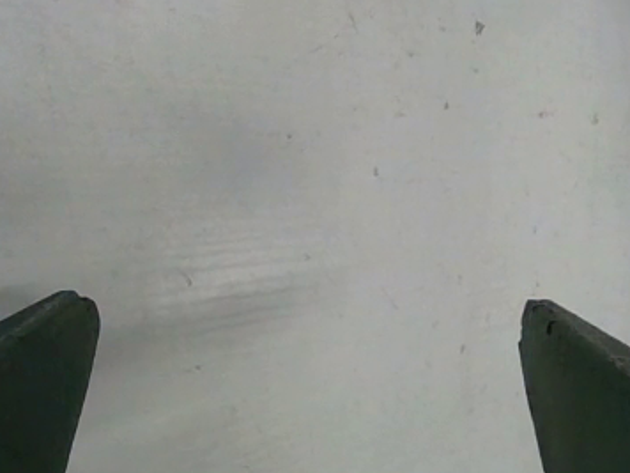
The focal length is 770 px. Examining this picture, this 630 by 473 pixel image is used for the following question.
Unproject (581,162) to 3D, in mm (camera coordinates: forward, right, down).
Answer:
(324, 114, -32)

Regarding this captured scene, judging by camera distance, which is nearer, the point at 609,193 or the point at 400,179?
the point at 400,179

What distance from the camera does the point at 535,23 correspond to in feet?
0.937

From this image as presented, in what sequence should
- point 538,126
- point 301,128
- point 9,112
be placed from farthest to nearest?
point 538,126, point 301,128, point 9,112

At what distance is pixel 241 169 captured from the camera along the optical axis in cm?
20.1

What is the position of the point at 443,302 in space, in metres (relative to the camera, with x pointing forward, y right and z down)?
(0.269, 0.045, 0.023)

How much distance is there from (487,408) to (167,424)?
14.8cm

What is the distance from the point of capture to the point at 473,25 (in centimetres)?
26.0

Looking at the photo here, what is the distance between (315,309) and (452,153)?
76mm

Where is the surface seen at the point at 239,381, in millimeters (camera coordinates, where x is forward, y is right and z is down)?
(210, -20, 40)

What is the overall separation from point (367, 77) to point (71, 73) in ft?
0.306

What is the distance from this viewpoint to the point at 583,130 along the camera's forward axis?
1.050 feet

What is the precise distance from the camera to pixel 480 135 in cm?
27.1

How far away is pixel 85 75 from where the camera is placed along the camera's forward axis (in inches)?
6.63

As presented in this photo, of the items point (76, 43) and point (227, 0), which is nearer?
point (76, 43)

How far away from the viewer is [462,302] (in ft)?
0.909

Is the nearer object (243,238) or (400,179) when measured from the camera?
(243,238)

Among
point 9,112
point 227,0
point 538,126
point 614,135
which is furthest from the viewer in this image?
point 614,135

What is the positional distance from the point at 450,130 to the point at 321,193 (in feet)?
0.206

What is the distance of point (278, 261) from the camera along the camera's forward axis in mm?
214

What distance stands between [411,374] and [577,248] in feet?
0.374

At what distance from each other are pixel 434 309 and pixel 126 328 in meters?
0.120

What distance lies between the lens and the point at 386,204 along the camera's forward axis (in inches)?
9.52
